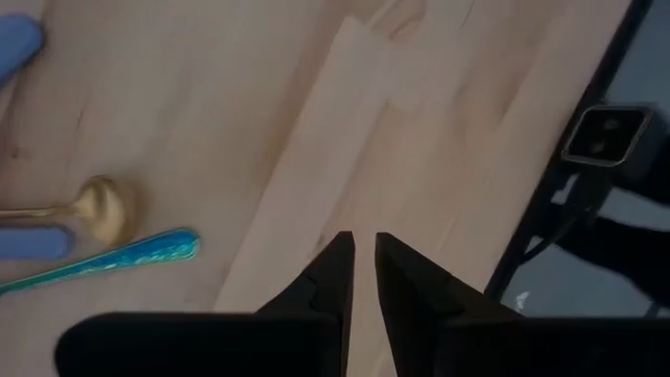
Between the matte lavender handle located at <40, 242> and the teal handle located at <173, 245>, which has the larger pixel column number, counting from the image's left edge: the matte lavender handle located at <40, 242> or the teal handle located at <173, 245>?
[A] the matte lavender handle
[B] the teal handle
B
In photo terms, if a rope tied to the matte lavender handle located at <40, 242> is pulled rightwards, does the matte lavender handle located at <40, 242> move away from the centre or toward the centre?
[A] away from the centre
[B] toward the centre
B
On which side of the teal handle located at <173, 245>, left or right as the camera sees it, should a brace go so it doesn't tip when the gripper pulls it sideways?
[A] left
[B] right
B
